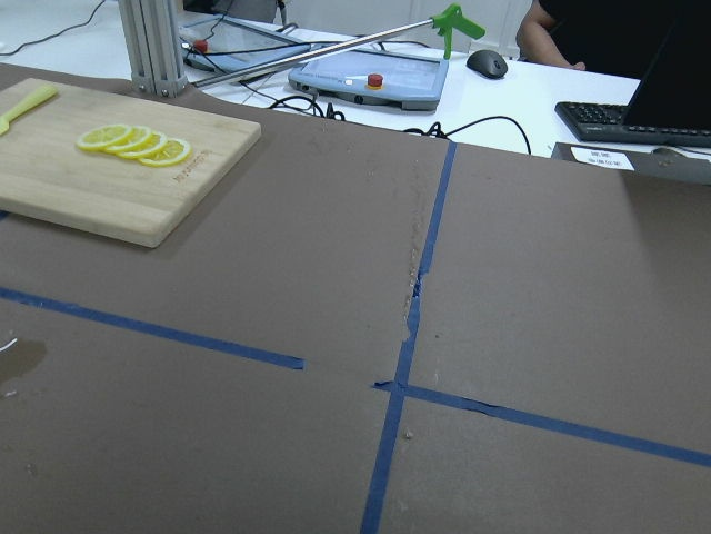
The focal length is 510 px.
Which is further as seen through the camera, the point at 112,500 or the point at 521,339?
the point at 521,339

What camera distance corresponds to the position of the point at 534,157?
0.650m

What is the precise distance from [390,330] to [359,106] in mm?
657

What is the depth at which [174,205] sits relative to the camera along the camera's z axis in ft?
1.600

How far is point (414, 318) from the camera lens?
1.389 feet

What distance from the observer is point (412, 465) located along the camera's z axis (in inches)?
12.80

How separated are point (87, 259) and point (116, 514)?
0.773 ft

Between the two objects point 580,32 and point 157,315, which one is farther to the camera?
point 580,32

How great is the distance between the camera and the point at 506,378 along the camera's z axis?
0.383m

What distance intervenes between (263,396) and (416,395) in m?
0.107

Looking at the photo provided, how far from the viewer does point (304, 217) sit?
0.518 metres

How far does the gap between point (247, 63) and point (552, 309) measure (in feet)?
2.671

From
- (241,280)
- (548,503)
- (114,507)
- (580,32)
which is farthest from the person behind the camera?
(580,32)

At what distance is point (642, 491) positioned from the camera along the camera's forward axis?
1.061ft

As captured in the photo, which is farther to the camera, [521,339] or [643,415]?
[521,339]

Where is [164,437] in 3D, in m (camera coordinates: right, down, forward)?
(-0.122, 0.110, 0.327)

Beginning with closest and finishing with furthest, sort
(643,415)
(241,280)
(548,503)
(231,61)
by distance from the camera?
(548,503)
(643,415)
(241,280)
(231,61)

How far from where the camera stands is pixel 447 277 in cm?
46.5

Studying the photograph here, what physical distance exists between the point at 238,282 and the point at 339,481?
0.640 feet

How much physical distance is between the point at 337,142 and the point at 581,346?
1.232 ft

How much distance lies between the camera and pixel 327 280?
0.449 meters

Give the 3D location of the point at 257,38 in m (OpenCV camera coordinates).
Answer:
(-0.219, -0.499, 1.129)

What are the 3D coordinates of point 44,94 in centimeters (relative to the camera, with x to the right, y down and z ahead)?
(-38.4, -21.1, 63.0)
